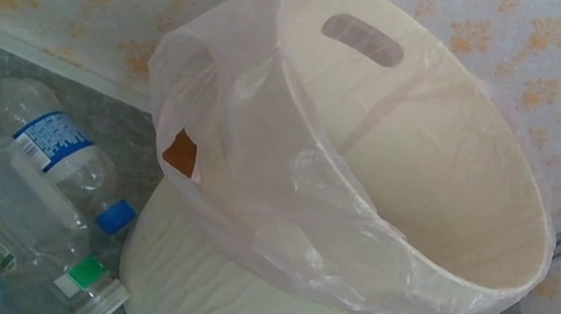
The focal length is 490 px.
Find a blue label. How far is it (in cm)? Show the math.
Location: (50, 137)
Edges: (27, 154), (74, 125)
Size in the image = √((74 − 27)² + (154 − 125)²) = 55 px
True size ≈ 4.4 cm
Distance = focal length × true size ÷ size in the image = 490 × 4.4 ÷ 55 = 39.2 cm
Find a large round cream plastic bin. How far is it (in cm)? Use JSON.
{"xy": [421, 135], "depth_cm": 48.9}
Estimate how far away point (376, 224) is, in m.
0.242
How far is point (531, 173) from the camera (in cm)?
41.7
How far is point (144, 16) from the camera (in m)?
0.521
